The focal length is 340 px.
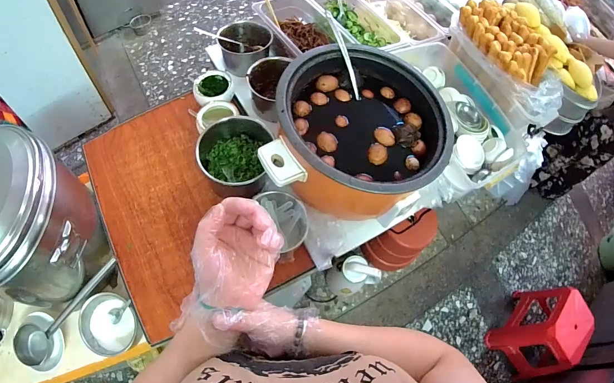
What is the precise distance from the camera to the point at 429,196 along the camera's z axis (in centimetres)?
81.6

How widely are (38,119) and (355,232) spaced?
162.5 centimetres

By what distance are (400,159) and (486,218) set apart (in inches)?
53.12

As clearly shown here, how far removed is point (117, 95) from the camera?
174.4cm

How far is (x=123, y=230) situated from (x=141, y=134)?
0.282 m

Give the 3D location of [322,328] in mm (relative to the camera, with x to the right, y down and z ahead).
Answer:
(21, 155, 368)

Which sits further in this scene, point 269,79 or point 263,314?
point 269,79

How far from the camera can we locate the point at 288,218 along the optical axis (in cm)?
73.8

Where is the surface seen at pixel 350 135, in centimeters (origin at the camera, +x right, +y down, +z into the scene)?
(17.4, -22.0, 132.9)

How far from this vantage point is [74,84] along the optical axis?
1320mm

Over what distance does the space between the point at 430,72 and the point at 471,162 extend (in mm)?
321

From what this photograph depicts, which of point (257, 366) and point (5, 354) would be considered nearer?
point (257, 366)

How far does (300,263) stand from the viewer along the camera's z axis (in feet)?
2.469

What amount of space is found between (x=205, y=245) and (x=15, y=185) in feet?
1.491

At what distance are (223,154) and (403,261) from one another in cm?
103.3

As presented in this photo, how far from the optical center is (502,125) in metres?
0.878

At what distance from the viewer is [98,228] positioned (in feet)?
2.398

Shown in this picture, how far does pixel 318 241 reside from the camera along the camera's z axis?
72.7 centimetres

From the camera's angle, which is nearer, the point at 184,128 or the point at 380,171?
the point at 380,171

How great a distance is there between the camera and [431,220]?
135.6 cm

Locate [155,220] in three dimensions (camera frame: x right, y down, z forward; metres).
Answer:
(-0.358, 0.067, 0.757)
